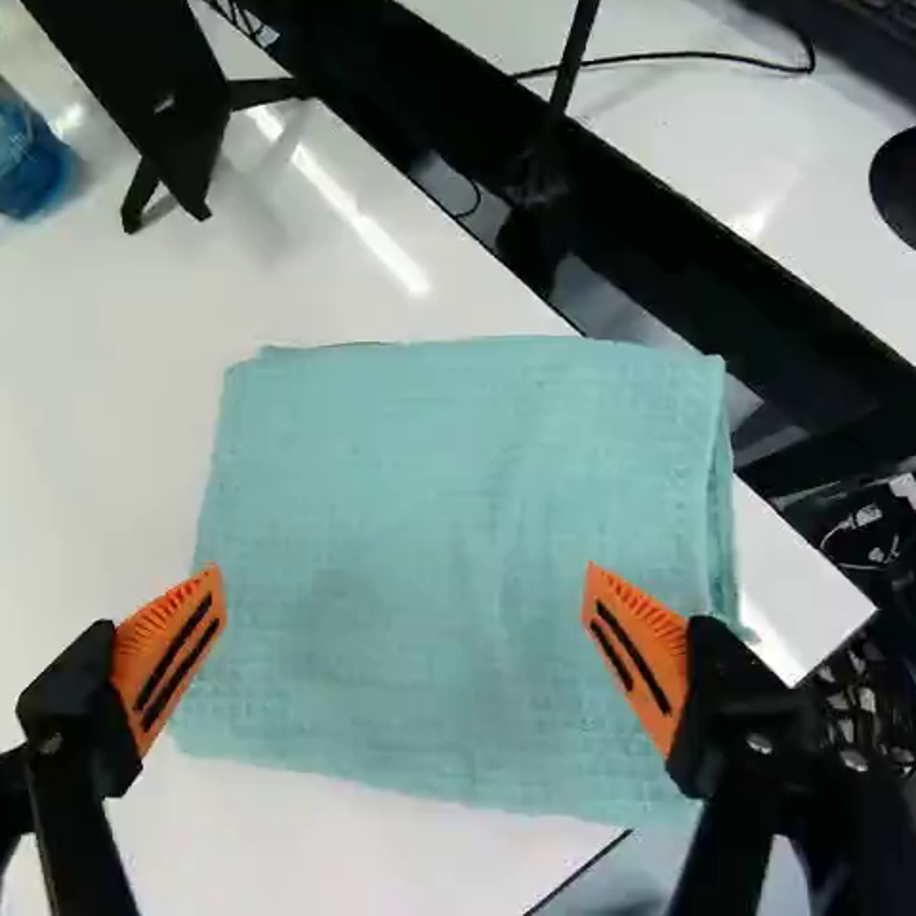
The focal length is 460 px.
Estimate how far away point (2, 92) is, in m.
0.275
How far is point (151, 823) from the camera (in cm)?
21.8
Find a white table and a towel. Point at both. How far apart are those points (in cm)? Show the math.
White table: at (35, 460), depth ~ 27.3 cm
Towel: at (437, 554), depth ~ 21.0 cm
Offset across the image ~ 24.2 cm
Depth offset = 27.3 - 21.0 = 6.3 cm
Straight-line distance = sqrt(offset across the image**2 + depth offset**2) = sqrt(24.2**2 + 6.3**2) = 25.0 cm
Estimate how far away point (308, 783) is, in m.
0.213
